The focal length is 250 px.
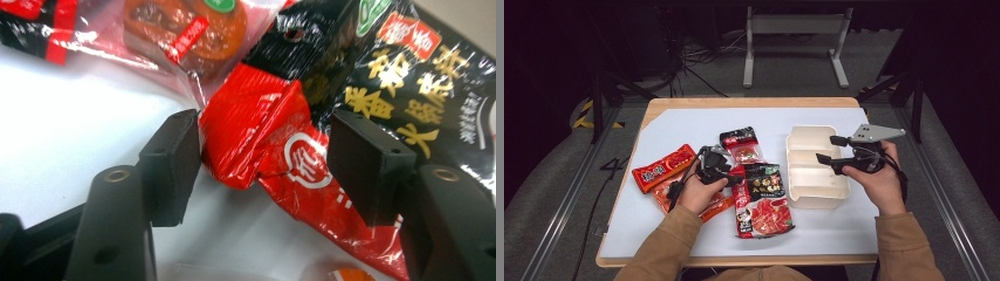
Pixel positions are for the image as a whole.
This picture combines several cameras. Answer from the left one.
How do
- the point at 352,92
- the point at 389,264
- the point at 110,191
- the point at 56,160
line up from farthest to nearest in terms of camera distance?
1. the point at 352,92
2. the point at 56,160
3. the point at 389,264
4. the point at 110,191

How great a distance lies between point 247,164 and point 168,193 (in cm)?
3.2

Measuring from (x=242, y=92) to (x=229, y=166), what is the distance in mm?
34

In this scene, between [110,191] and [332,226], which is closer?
[110,191]

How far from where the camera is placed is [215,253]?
0.109 m

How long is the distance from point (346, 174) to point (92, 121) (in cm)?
11.4

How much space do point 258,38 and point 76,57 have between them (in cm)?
9.4

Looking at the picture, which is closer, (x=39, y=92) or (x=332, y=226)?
(x=332, y=226)

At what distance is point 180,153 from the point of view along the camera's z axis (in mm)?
76

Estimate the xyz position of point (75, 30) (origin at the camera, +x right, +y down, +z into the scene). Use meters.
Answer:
(-0.079, -0.051, 0.116)

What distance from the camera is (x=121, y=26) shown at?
118 mm

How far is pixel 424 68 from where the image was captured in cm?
13.6

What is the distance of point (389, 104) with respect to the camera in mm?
128

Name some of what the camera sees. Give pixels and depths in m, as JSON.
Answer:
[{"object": "black packet", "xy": [397, 75], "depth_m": 0.134}, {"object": "large red packet", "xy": [264, 135], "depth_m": 0.098}]

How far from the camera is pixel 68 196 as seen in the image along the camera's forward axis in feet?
0.350

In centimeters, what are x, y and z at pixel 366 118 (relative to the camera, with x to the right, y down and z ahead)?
(4.4, -0.8, 9.3)

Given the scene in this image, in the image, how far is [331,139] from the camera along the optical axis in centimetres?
9.9

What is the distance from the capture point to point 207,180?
4.69 inches
